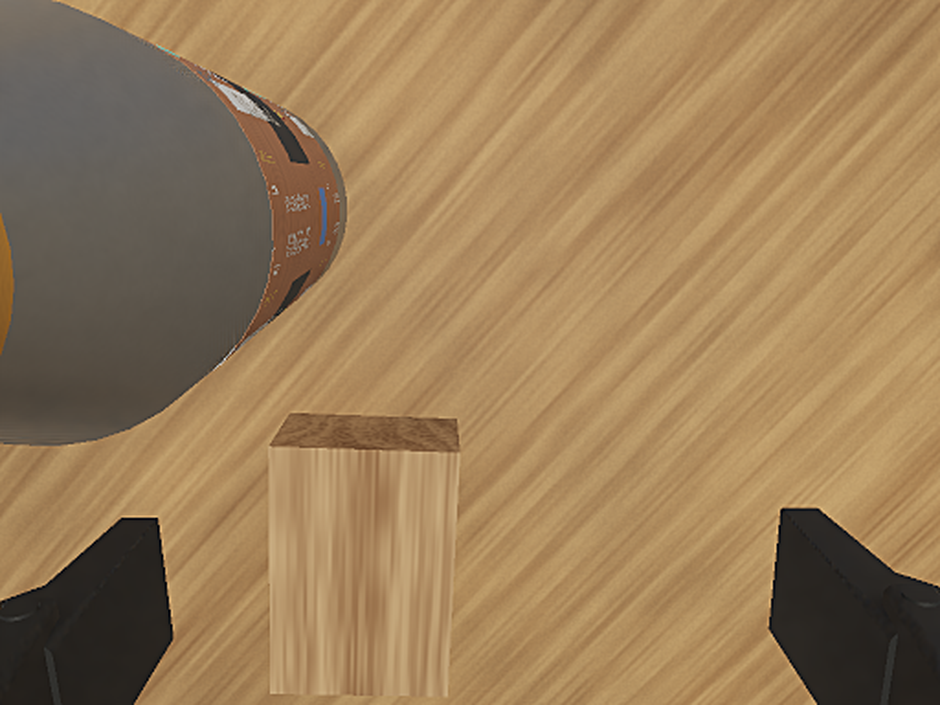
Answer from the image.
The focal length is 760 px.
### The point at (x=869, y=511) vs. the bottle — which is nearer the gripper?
The bottle

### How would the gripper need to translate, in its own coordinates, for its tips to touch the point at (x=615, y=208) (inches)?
1.4 inches right, then 2.3 inches up, then 2.6 inches forward

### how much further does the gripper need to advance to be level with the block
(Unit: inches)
1.5 inches

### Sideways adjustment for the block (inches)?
1.0 inches left

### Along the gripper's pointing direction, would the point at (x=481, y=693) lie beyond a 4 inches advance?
No

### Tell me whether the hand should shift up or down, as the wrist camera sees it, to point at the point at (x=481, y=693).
Down

